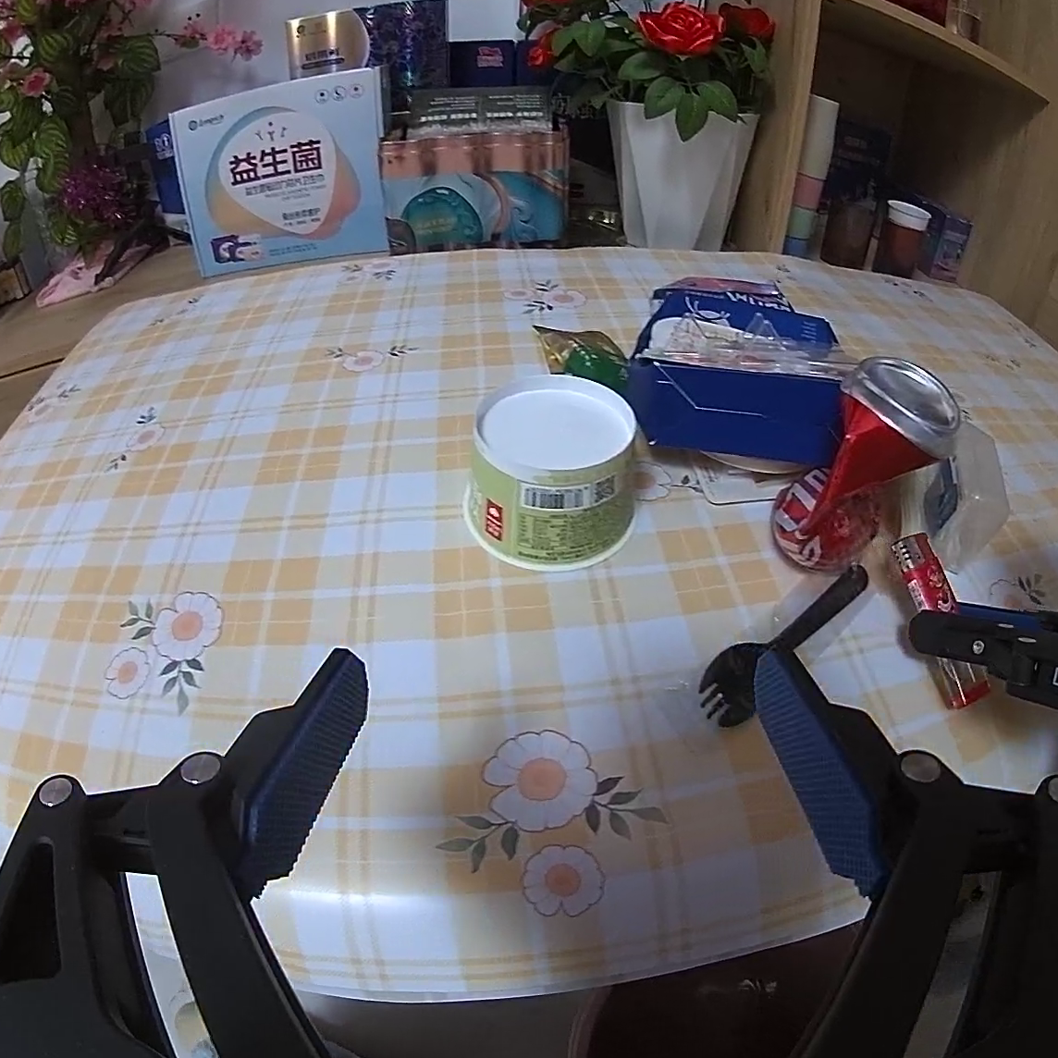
To centre the white lid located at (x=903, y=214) in the shot, which way should the camera pan, left or right?
right
First claim: the white lid is not nearer the camera than the green paper cup. Second claim: the green paper cup is not nearer the camera than the white lid. Which is mistaken, the second claim or the first claim?
the second claim
Turn the image upside down: which of the white lid or the green paper cup would now appear higher?
the green paper cup
With a gradient filter shading the upper part of the frame, which of the white lid or the green paper cup receives heavier shading?
the white lid
A vertical line sweeps across the photo from left to right. Which does it reach last, the green paper cup or the white lid?
the white lid
